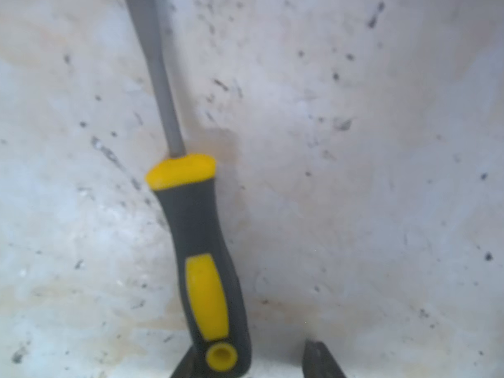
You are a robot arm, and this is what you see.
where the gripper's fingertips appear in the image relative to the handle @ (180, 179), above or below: Below.
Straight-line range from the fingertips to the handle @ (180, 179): 0.06 meters.
